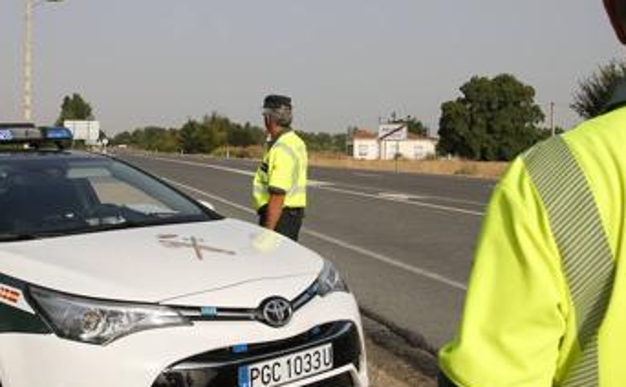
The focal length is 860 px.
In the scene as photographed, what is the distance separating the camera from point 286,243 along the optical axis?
469 centimetres

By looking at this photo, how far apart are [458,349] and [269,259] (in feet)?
9.68

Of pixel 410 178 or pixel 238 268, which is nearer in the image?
pixel 238 268

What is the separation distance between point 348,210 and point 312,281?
1239 cm

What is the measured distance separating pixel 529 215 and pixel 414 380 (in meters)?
4.00

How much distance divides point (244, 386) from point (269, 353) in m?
0.19

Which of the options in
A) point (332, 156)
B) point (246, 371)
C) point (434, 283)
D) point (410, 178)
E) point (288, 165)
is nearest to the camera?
point (246, 371)

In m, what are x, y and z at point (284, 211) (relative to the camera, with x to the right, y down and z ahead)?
(-0.22, 0.14, 6.72)

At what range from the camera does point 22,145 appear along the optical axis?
20.4 ft

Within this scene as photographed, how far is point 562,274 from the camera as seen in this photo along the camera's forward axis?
1.25 m

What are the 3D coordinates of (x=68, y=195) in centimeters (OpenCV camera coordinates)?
(-137, 1, 484)

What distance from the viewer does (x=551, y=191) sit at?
126 centimetres

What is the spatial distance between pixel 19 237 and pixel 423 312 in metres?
3.78

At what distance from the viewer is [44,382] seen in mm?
3380

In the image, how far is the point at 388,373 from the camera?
526 cm

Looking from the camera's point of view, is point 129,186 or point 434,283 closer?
point 129,186

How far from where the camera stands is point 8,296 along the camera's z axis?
3.60m

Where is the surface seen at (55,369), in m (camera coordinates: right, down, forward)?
(-1.01, 0.69, 3.36)

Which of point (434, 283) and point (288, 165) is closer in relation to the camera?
point (288, 165)

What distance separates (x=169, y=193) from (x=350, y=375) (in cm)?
191

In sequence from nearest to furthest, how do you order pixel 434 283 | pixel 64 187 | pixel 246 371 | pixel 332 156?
pixel 246 371, pixel 64 187, pixel 434 283, pixel 332 156

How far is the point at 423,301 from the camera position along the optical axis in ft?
24.6

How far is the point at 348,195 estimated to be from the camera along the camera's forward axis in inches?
798
